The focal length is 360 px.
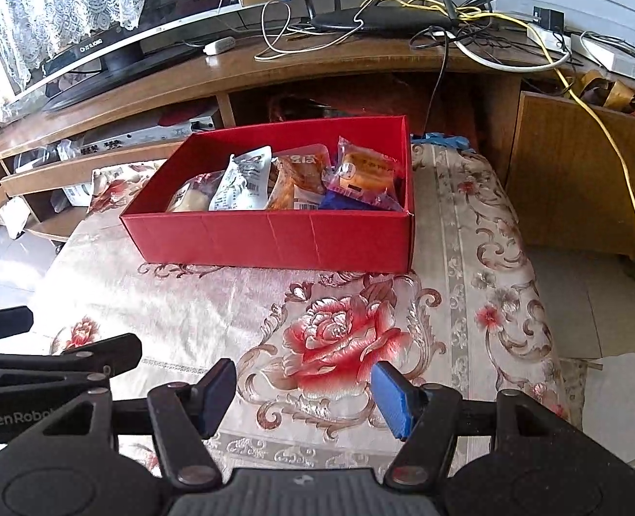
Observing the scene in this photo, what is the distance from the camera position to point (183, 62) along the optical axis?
1.947ft

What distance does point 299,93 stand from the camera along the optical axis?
0.52 metres

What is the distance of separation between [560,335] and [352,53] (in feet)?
1.80

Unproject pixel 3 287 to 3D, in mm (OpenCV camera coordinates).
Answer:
(-1219, 87, 1017)

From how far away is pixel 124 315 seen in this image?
32.9 centimetres

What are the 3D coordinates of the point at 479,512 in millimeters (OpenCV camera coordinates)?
(26, 39, 42)

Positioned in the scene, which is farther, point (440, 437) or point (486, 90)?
point (486, 90)

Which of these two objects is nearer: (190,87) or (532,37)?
(190,87)

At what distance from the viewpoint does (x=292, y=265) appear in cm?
33.6

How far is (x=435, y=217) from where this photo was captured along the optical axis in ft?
1.19

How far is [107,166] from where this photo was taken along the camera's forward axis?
54.4cm

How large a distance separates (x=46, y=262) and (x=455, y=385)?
4.169 feet

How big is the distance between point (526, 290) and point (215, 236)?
11.23 inches

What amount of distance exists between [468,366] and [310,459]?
133 millimetres

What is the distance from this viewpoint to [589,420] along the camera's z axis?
397mm

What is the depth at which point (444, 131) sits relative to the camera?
0.55 m

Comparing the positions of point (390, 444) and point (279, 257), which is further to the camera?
point (279, 257)

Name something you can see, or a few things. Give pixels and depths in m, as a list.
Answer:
- box (280, 240): 0.313 m
